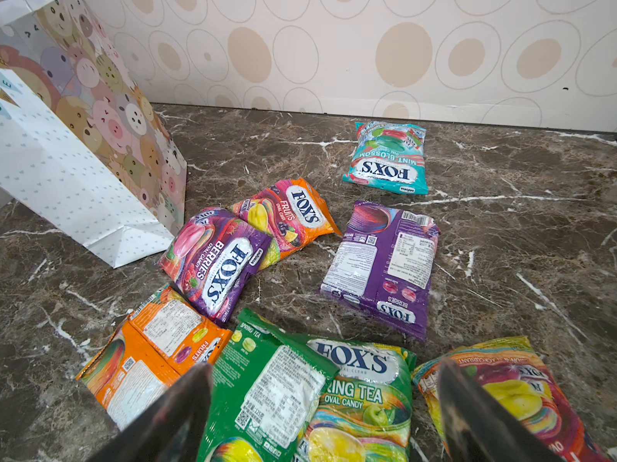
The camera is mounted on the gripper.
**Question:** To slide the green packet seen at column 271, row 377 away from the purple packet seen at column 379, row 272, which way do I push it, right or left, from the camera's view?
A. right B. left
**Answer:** B

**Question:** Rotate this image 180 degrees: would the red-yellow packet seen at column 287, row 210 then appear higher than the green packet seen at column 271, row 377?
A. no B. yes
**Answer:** A

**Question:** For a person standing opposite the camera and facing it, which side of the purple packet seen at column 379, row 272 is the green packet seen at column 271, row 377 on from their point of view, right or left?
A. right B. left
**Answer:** A

